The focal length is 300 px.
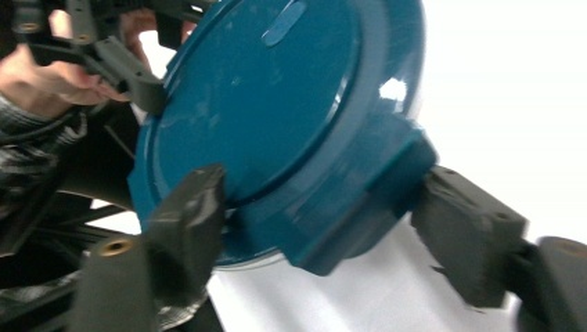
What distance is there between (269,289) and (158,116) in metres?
0.114

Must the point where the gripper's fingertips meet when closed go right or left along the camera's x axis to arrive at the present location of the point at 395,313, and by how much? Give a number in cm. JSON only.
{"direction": "right", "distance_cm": 3.5}

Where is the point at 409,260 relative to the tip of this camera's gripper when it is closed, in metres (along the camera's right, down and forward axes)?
(0.043, 0.036, 0.021)

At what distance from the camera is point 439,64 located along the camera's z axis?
0.524 ft

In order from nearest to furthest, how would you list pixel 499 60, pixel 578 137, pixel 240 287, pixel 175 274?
pixel 175 274 < pixel 578 137 < pixel 499 60 < pixel 240 287

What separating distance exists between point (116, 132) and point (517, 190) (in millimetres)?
445

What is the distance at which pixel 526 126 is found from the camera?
12.7 centimetres

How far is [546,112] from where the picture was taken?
12.5cm

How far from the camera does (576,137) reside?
0.117 m

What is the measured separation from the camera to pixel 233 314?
172 mm

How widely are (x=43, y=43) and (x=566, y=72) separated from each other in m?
0.245

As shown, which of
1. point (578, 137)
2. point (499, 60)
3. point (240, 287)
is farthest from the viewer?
point (240, 287)

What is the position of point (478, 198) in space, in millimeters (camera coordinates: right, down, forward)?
(47, 8, 76)

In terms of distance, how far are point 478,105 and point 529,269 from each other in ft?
0.321

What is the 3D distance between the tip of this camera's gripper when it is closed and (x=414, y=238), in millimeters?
58

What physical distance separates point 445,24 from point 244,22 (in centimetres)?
11.1

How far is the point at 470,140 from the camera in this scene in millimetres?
138

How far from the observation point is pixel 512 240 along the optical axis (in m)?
0.068

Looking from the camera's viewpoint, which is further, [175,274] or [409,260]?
[409,260]

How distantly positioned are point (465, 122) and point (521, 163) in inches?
1.17

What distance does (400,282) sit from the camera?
0.132 m

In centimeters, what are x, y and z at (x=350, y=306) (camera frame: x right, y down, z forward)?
(2.7, 6.5, 13.9)

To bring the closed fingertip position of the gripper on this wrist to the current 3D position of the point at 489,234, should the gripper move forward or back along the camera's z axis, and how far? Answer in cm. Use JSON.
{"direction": "back", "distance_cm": 4.6}

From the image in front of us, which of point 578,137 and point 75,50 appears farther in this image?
point 75,50

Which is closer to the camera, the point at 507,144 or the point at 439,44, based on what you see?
the point at 507,144

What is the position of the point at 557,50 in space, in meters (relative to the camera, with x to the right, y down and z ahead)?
(0.116, -0.051, 0.132)

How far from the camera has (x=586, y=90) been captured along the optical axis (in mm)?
121
